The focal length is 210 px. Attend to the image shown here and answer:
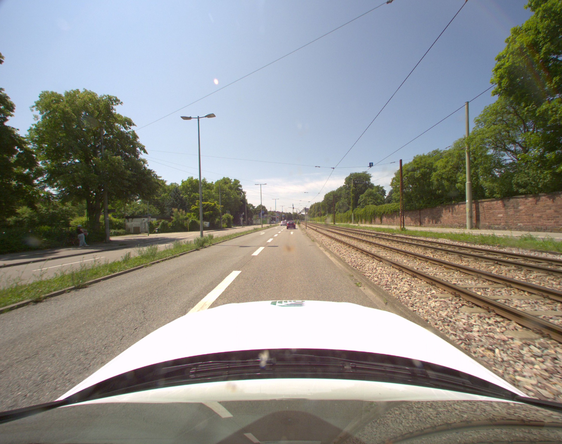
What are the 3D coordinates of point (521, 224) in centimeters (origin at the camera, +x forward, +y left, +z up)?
(1388, -1564, -27)

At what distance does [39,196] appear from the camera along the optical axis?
1843 centimetres

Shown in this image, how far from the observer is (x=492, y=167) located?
17.0 m

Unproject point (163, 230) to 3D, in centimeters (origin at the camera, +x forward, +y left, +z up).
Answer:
(3771, 2176, -183)

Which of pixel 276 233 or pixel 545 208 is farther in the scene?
pixel 276 233

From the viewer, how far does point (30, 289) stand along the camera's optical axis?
4.56m

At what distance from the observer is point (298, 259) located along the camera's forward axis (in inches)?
310

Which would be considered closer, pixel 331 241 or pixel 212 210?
pixel 331 241

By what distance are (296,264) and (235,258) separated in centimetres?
266

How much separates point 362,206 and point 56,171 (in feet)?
156

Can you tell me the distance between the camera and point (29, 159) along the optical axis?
1617 cm

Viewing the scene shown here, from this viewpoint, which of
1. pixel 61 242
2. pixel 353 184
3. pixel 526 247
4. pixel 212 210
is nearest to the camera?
pixel 526 247

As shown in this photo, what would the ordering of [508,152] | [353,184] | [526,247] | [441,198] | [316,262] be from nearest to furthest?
[316,262]
[526,247]
[508,152]
[441,198]
[353,184]

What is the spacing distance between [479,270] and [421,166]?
2042 cm

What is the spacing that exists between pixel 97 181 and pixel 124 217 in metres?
29.3

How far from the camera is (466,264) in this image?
250 inches

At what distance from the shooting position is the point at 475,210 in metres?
17.3

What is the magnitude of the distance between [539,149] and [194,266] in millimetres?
20412

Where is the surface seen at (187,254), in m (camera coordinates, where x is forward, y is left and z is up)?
(9.90, 4.59, -1.58)

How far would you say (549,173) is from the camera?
12.0 meters

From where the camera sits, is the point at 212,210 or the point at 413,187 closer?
the point at 413,187

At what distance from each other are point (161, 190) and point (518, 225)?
32.2 meters

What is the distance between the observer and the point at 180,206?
239 ft
